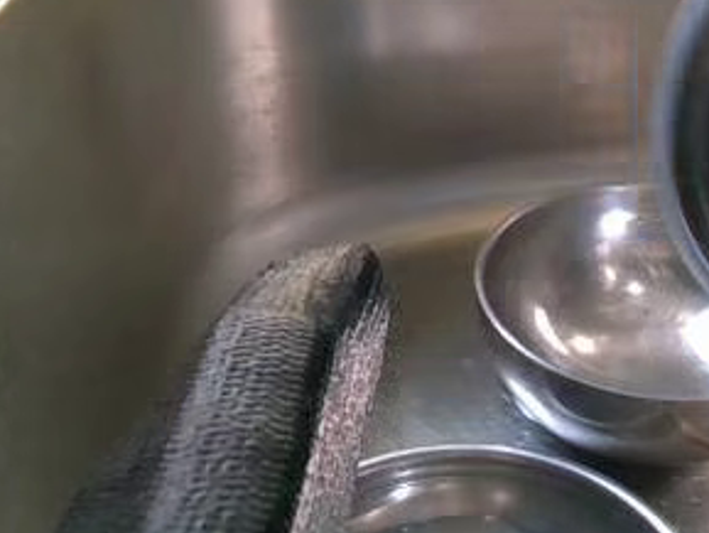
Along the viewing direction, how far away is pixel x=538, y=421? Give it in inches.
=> Around 15.8 inches.
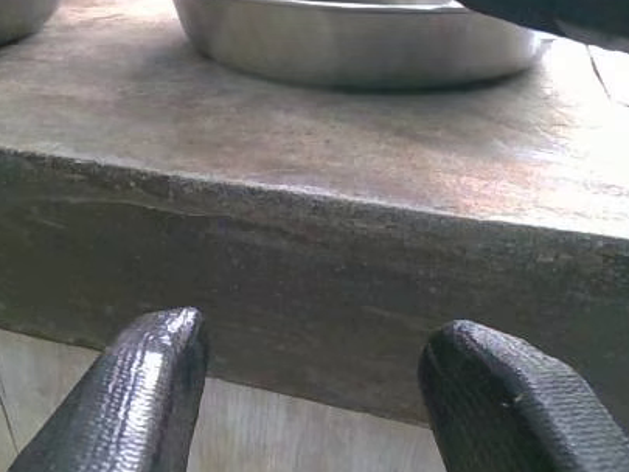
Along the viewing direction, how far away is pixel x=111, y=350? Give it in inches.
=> Around 3.1 inches.
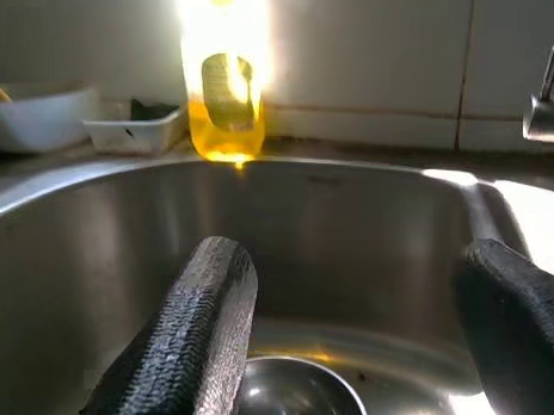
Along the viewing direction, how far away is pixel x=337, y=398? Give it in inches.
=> Around 14.9 inches.
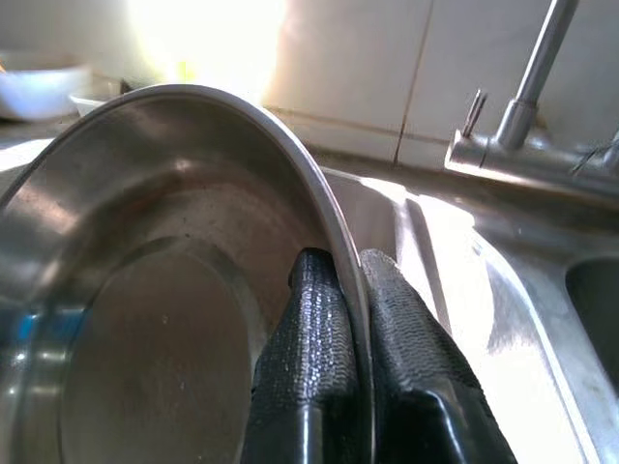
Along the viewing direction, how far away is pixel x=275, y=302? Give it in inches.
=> Around 5.1 inches.
